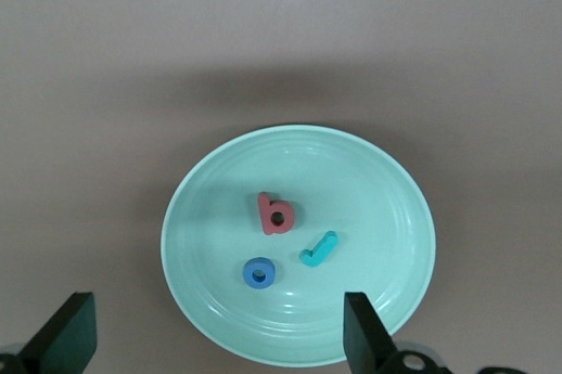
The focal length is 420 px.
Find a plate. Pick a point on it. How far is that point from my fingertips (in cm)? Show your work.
Where the fingertips would meet: at (221, 301), depth ≈ 16.4 cm
Plate: at (344, 187), depth ≈ 30.7 cm
Ahead = object depth - fingertip depth = 30.7 - 16.4 = 14.3 cm
Right of the fingertips ≈ 8.1 cm
Down from the fingertips ≈ -3.0 cm
Distance = √(ahead² + right² + down²) = √(14.3² + 8.1² + (-3.0)²) = 16.7 cm
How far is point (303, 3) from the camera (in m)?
0.280
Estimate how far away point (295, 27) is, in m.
0.284
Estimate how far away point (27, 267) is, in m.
0.346
